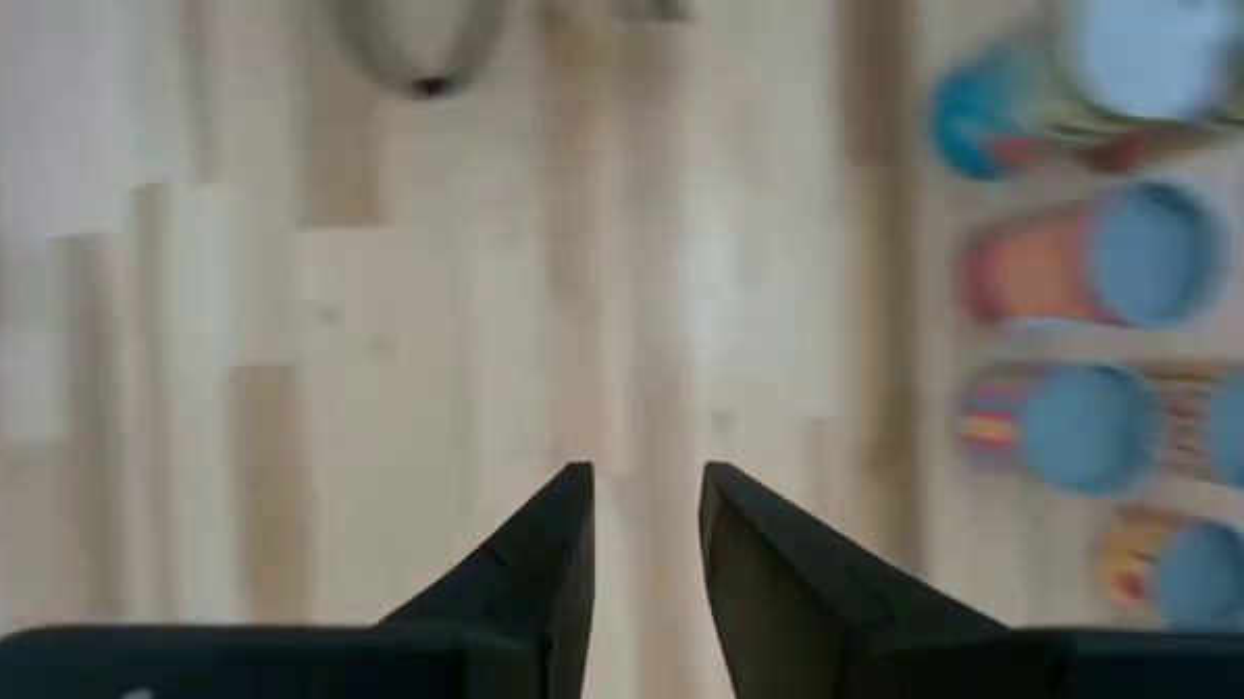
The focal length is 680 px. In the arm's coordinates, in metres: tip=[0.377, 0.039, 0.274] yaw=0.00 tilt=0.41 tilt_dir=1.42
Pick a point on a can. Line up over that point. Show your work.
Can: pixel (1111, 259)
Where the gripper would land: (572, 433)
Error right in the picture ~ 0.224 m
Error up in the picture ~ 0.079 m
Picture right, in the arm's axes = (cos(yaw), sin(yaw)) = (cos(0.00), sin(0.00)) = (1.000, 0.000)
Picture up, in the arm's axes = (-sin(yaw), cos(yaw)) = (0.000, 1.000)
Move = error right * picture right + error up * picture up = 0.224 * (1.000, 0.000) + 0.079 * (0.000, 1.000) = (0.224, 0.079) m
New position = tip + move = (0.377, 0.039) + (0.224, 0.079) = (0.601, 0.118) m
Distance to move = sqrt(0.224**2 + 0.079**2) = 0.238 m
Lined up before the move (within 0.02 m)? 0.238 >= 0.02, so no
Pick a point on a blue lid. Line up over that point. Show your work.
Blue lid: pixel (1157, 252)
Where the gripper would land: (572, 433)
Error right in the picture ~ 0.246 m
Error up in the picture ~ 0.082 m
Picture right, in the arm's axes = (cos(yaw), sin(yaw)) = (cos(0.00), sin(0.00)) = (1.000, 0.000)
Picture up, in the arm's axes = (-sin(yaw), cos(yaw)) = (0.000, 1.000)
Move = error right * picture right + error up * picture up = 0.246 * (1.000, 0.000) + 0.082 * (0.000, 1.000) = (0.246, 0.082) m
New position = tip + move = (0.377, 0.039) + (0.246, 0.082) = (0.623, 0.121) m
Distance to move = sqrt(0.246**2 + 0.082**2) = 0.259 m
Lined up before the move (within 0.02 m)? 0.259 >= 0.02, so no
